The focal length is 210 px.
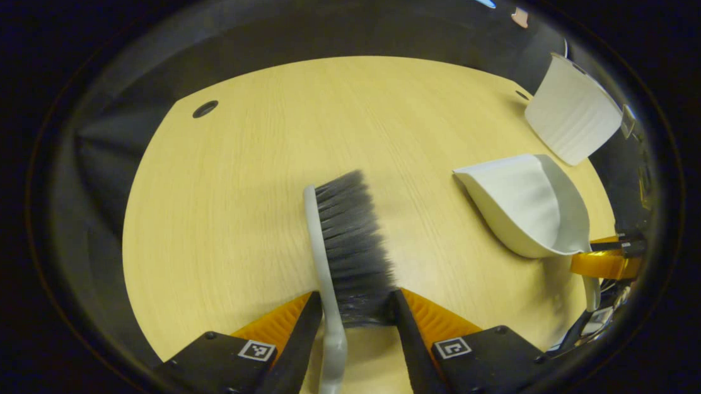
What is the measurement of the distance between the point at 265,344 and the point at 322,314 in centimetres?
5.7

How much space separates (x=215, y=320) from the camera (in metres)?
0.115

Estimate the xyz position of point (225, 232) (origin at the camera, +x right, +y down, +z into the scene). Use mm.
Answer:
(-110, 33, 150)

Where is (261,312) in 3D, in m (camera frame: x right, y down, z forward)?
(-0.070, 0.100, 0.121)

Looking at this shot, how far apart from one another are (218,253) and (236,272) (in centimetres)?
2.7

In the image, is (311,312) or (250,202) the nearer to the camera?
(311,312)

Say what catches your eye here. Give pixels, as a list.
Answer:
- white dustpan [528,203]
- broom [337,254]
- light wooden desktop [235,185]
- ribbed white garbage bin [572,118]

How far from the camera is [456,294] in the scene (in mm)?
129

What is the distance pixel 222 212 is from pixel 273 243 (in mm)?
63

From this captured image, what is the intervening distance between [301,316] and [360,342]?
0.059 metres

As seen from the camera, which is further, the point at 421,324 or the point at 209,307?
the point at 209,307

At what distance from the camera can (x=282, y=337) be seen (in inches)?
2.85

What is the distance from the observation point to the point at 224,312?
4.70 inches

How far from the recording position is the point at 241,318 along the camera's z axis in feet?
0.387

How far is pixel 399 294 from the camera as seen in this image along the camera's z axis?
11.2cm

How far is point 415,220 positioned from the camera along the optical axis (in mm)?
158

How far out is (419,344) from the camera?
0.210ft
